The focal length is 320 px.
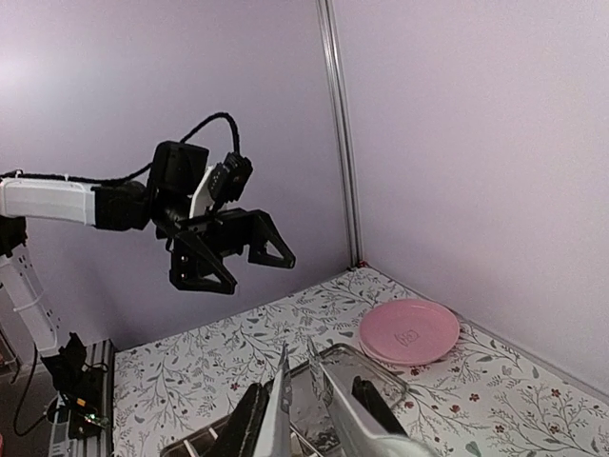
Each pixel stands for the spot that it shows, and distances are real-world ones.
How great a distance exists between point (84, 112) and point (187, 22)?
0.305 metres

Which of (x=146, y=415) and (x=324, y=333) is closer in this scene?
(x=146, y=415)

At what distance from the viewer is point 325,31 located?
0.746 meters

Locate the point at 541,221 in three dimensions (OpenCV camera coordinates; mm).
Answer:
(376, -8, 422)

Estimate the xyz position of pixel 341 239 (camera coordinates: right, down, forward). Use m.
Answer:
(0.103, 0.038, 0.937)

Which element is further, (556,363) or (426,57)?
(426,57)

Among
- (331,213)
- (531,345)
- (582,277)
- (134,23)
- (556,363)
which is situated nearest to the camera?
(582,277)

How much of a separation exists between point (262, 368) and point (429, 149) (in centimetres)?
53.8

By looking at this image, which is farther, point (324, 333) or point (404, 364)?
point (324, 333)

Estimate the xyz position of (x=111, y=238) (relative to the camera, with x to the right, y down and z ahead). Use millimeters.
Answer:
(-447, 28, 657)

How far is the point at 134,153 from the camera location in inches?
24.93

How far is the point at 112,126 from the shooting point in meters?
0.596

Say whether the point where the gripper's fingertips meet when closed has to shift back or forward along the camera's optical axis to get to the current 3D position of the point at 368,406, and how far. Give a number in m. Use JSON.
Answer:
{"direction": "back", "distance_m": 0.018}

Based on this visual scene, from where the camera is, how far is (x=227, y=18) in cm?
63.9

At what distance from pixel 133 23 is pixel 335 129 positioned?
57.7cm

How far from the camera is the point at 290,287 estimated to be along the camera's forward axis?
0.897 metres

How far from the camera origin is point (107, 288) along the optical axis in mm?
673

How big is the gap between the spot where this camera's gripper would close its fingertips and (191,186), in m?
0.356

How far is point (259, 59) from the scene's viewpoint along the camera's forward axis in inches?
27.61

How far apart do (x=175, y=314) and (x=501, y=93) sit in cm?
85.3

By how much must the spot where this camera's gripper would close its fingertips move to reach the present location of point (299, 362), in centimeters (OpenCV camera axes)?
(-1.3, 20.5, 48.5)

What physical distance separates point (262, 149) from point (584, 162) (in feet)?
2.188

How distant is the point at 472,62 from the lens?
17.74 inches

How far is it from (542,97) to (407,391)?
505 mm

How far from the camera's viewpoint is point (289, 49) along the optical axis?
0.729 meters

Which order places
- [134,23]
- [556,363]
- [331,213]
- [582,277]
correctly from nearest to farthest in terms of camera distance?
[582,277] < [556,363] < [134,23] < [331,213]

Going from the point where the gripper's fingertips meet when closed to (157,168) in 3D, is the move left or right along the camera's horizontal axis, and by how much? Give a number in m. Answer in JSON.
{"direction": "left", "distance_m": 0.191}
